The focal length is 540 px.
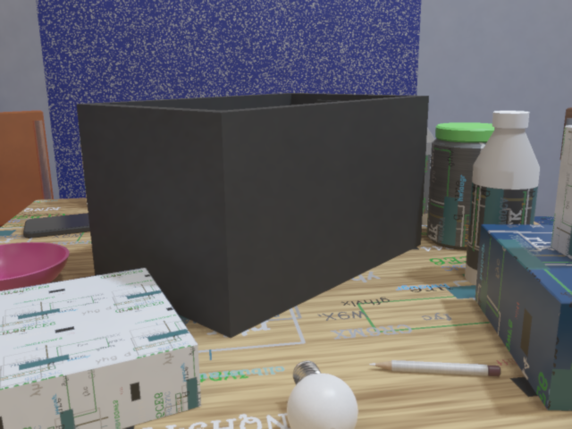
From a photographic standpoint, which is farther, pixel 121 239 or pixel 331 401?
pixel 121 239

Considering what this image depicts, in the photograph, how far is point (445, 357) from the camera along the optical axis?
1.247 ft

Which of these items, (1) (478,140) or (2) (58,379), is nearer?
(2) (58,379)

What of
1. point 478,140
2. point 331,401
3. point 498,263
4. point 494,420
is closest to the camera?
point 331,401

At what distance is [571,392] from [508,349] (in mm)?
71

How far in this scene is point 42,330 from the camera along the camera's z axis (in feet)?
1.098

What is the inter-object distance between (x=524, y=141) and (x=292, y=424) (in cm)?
33.0

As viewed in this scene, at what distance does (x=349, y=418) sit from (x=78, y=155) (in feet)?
2.989

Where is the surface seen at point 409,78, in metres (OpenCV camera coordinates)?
(0.255, -0.280, 1.108)

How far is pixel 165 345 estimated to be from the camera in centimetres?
31.4

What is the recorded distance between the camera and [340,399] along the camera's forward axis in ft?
0.912

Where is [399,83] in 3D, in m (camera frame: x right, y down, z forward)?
(0.234, -0.269, 1.108)

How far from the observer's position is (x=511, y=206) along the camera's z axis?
1.557 feet

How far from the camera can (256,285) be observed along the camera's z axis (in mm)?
425

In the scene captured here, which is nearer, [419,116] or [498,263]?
[498,263]

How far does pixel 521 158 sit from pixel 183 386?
1.115 ft

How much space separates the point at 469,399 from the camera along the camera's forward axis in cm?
33.2

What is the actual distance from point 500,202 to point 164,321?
30.8 centimetres

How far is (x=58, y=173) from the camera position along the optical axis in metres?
1.050

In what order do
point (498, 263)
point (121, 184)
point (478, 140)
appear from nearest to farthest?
point (498, 263) < point (121, 184) < point (478, 140)

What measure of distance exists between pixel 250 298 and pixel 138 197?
0.435ft

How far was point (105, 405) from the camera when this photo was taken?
0.299 meters

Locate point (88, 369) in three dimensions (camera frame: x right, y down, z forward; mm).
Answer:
(-106, 84, 291)
